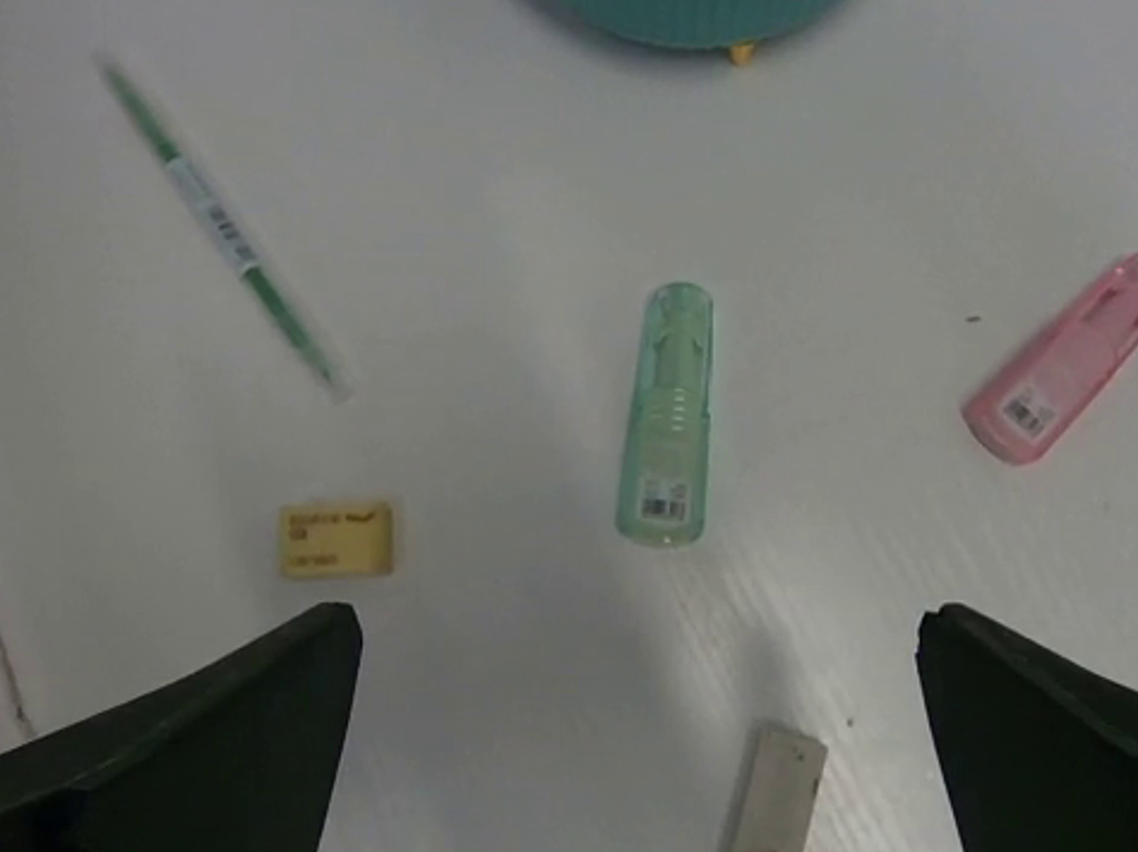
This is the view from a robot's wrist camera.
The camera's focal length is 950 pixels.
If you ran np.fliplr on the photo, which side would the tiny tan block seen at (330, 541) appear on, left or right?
right

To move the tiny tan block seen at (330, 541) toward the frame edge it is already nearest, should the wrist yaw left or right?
right

